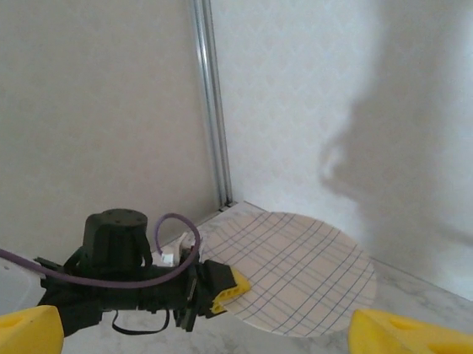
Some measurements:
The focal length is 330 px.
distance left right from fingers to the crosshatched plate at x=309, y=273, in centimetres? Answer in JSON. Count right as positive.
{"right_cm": 15.0}
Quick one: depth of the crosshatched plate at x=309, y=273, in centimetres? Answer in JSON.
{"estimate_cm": 48.1}
